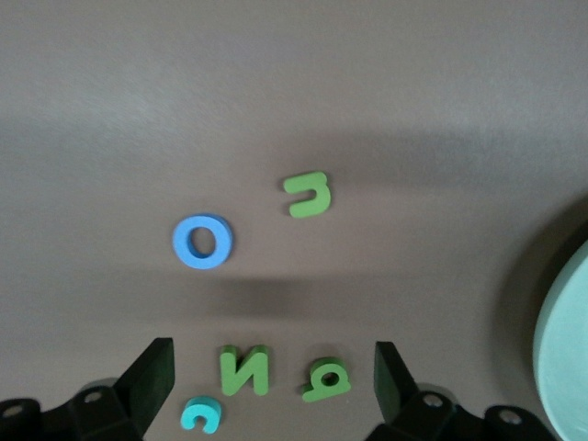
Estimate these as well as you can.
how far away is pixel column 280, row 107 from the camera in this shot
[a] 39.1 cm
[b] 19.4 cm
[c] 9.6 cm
b
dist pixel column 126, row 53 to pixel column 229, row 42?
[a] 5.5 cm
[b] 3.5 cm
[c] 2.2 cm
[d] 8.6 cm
a
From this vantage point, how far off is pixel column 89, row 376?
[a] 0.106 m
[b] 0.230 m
b
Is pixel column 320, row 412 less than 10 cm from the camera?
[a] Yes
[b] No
b
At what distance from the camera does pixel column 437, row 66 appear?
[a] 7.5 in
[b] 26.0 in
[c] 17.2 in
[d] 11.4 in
a
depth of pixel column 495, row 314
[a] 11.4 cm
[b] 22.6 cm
b
